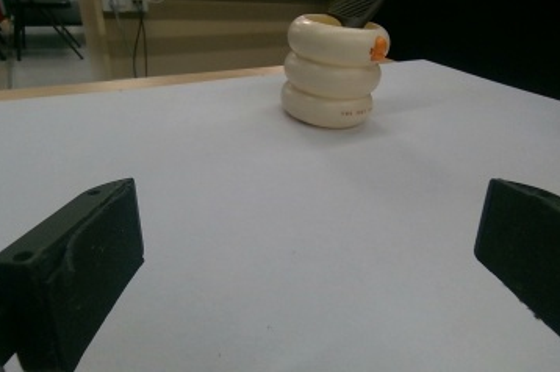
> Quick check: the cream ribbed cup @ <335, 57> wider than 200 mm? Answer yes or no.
no
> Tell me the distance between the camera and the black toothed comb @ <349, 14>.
roughly 345 mm
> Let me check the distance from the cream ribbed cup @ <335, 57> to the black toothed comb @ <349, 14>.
roughly 67 mm
